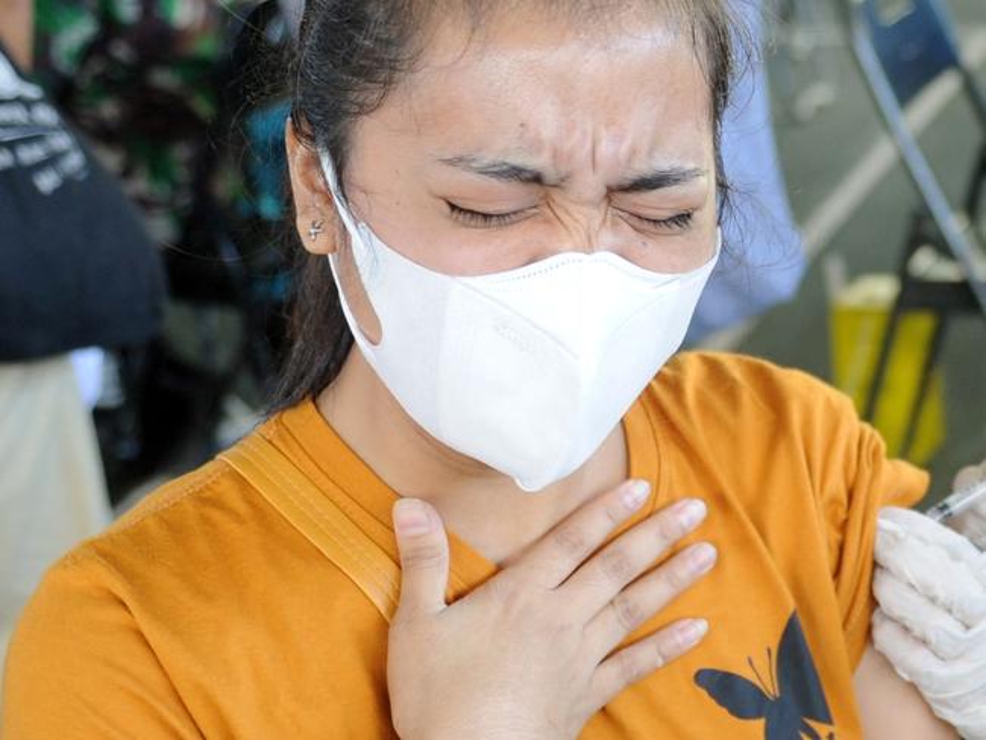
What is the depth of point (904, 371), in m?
3.580
